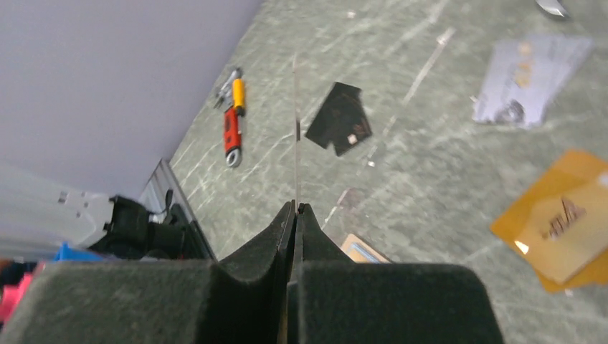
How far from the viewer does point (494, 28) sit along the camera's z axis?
0.31 metres

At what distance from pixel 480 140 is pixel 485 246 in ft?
0.31

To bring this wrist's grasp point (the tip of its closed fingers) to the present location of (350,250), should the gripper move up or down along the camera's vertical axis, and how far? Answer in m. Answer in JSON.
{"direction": "down", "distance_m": 0.065}

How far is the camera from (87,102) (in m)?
0.64

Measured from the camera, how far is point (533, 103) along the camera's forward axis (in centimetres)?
26.4

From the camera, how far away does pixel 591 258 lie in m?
0.21

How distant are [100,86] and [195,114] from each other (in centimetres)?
20.4

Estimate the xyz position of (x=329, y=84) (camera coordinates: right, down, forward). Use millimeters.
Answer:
(29, -126, 454)

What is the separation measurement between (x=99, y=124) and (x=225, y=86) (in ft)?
0.95

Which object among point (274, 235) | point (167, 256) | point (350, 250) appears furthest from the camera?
point (167, 256)

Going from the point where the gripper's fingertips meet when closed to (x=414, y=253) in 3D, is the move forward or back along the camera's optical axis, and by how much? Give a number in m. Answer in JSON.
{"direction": "forward", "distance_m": 0.141}

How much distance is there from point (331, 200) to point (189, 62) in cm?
52.9

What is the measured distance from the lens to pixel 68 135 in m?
0.65

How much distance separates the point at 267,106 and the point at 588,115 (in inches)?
16.89

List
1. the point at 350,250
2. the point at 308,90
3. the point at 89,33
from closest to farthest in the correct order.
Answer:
the point at 350,250
the point at 308,90
the point at 89,33

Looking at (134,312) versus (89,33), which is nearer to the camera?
(134,312)

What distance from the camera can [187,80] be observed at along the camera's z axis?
726mm

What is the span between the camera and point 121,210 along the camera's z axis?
1.556 feet

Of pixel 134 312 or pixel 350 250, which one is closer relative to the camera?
pixel 134 312

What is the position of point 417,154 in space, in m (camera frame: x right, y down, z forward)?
(0.112, -0.017, 0.323)

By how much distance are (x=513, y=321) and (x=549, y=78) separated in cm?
20.1

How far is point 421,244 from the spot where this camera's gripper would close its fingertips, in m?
0.18

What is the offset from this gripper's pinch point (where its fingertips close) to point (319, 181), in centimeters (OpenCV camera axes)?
(1.8, -0.4, 25.3)

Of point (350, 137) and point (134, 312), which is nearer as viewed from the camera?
point (134, 312)

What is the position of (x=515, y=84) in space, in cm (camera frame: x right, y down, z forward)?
(18.7, -7.9, 28.0)

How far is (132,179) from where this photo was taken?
76.3 cm

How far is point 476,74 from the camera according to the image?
308mm
